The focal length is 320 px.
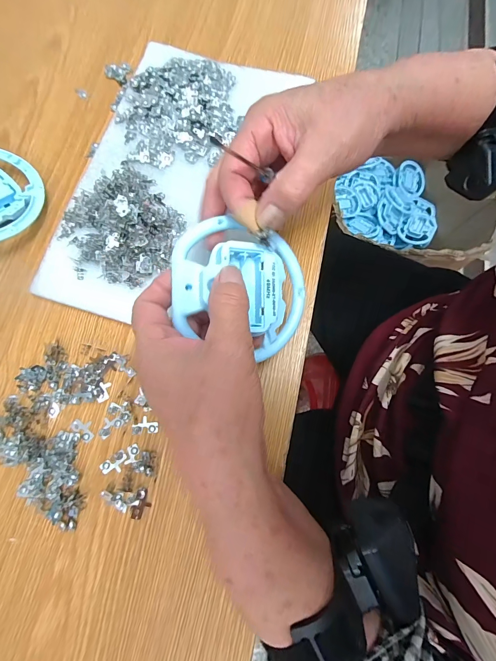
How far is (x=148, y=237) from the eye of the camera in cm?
28.2

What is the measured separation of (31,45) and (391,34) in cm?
169.2

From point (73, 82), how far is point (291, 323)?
0.363 metres

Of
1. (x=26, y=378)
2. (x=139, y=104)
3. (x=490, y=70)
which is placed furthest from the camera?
(x=139, y=104)

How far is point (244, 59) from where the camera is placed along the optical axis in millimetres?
368

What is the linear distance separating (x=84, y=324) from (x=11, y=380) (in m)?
0.072

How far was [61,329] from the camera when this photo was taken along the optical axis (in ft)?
0.909

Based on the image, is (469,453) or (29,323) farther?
(29,323)

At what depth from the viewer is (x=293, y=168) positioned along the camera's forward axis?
0.187 meters

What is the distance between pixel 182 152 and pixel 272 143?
0.502 ft

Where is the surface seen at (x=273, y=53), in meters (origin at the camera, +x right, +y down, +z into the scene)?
(0.029, -0.319, 0.368)

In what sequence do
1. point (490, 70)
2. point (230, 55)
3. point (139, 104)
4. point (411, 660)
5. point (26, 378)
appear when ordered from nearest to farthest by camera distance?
point (411, 660)
point (490, 70)
point (26, 378)
point (139, 104)
point (230, 55)

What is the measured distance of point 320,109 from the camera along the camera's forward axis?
18.8 cm

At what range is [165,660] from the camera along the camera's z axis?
0.719ft

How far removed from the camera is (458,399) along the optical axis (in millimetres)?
227

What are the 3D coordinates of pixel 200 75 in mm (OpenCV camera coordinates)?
(-50, -266, 333)

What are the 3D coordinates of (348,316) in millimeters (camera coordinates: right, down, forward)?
(185, -26, 590)

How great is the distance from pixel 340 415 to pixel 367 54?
5.602 ft

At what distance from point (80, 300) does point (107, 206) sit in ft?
0.280

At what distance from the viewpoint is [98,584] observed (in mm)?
229

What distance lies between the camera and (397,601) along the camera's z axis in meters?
0.187

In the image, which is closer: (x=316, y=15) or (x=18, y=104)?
(x=18, y=104)

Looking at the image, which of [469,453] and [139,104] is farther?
[139,104]
